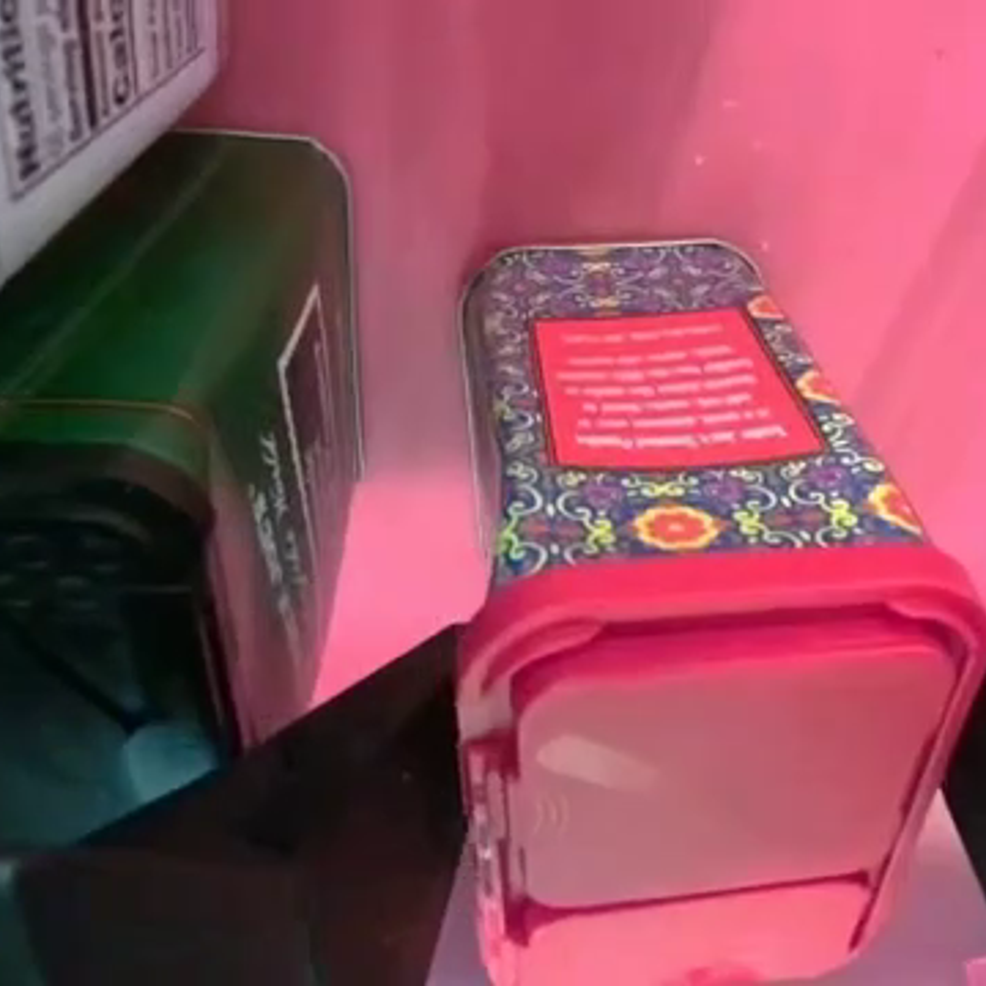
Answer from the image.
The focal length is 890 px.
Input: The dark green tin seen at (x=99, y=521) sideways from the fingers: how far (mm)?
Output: Probably 45 millimetres left.
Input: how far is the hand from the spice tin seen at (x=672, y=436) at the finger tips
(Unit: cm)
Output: 3.1 centimetres.
